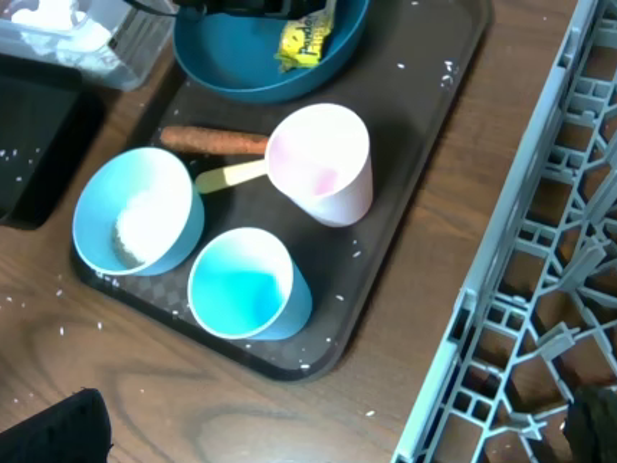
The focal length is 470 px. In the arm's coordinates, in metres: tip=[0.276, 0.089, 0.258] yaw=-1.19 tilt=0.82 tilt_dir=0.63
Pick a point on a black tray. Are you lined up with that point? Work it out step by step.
Black tray: pixel (396, 85)
Going straight down, the gripper lands at: (409, 430)
Offset right in the image: about -0.005 m
Offset up in the image: about 0.302 m
Image right, in the arm's axes = (cos(yaw), sin(yaw)) = (cos(-1.19), sin(-1.19)) = (0.372, -0.928)
Image up, in the arm's axes = (-sin(yaw), cos(yaw)) = (0.928, 0.372)
Move = offset right * image right + offset up * image up = -0.005 * (0.372, -0.928) + 0.302 * (0.928, 0.372) = (0.278, 0.117) m
New position = tip + move = (0.276, 0.089) + (0.278, 0.117) = (0.554, 0.206) m
Distance to move = sqrt(0.278^2 + 0.117^2) = 0.302 m
Lined up (within 0.02 m)? 0.302 >= 0.02, so no
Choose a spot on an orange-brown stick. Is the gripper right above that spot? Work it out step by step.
Orange-brown stick: pixel (184, 138)
Going straight down, the gripper lands at: (409, 430)
Offset right in the image: about -0.204 m
Offset up in the image: about 0.259 m
Image right, in the arm's axes = (cos(yaw), sin(yaw)) = (cos(-1.19), sin(-1.19)) = (0.372, -0.928)
Image up, in the arm's axes = (-sin(yaw), cos(yaw)) = (0.928, 0.372)
Move = offset right * image right + offset up * image up = -0.204 * (0.372, -0.928) + 0.259 * (0.928, 0.372) = (0.164, 0.286) m
New position = tip + move = (0.276, 0.089) + (0.164, 0.286) = (0.440, 0.375) m
Distance to move = sqrt(0.164^2 + 0.286^2) = 0.330 m
Lined up (within 0.02 m)? 0.330 >= 0.02, so no
